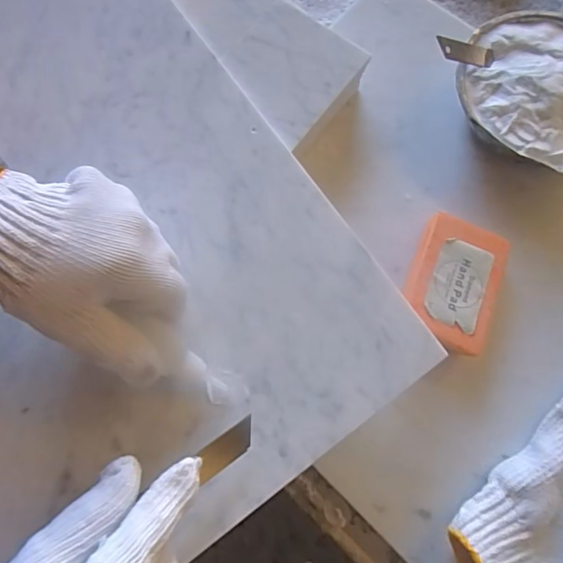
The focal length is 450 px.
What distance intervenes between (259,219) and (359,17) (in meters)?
0.250

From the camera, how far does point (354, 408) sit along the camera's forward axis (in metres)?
0.314

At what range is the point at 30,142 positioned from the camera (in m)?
0.325

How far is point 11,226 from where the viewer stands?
226 mm

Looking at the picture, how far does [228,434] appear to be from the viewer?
0.970 ft

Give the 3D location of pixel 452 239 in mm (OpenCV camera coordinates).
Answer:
(130, -37, 354)

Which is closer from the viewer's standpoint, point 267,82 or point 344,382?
point 344,382

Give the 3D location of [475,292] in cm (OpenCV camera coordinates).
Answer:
(14.2, 0.2, 35.2)

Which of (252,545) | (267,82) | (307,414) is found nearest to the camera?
(307,414)

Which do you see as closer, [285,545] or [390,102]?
[390,102]

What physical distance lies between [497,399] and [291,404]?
0.167 m

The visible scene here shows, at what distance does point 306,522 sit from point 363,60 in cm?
102.1

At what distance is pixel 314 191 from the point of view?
1.076 feet

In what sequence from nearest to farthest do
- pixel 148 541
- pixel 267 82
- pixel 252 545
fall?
pixel 148 541
pixel 267 82
pixel 252 545

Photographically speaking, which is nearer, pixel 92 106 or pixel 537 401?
pixel 92 106

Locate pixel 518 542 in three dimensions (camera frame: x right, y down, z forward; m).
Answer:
(0.152, 0.160, 0.349)

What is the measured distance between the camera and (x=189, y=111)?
0.332 meters

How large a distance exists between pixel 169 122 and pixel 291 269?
150 mm

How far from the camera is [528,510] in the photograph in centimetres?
34.9

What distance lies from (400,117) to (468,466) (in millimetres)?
279

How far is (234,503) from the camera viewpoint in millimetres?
295

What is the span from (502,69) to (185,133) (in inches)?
10.44

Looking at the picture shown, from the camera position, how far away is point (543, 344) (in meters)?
0.375
